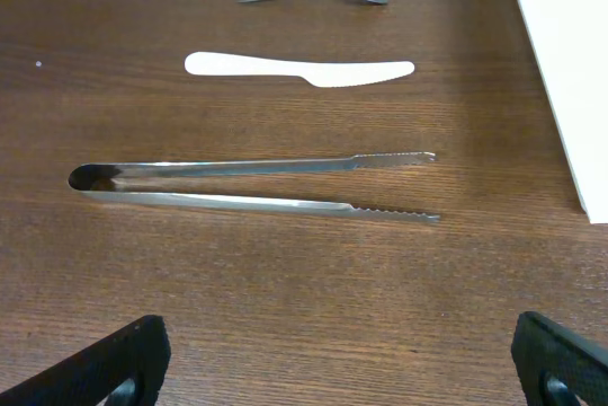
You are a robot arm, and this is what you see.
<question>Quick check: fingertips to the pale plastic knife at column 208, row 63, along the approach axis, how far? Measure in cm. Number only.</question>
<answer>23.4</answer>
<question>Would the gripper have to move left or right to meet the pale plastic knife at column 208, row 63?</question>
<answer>left</answer>
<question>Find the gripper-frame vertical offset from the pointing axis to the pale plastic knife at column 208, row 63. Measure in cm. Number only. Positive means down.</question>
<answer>-4.5</answer>
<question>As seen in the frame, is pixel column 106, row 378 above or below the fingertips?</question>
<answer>below</answer>
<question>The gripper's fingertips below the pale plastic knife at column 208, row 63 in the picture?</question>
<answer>yes</answer>
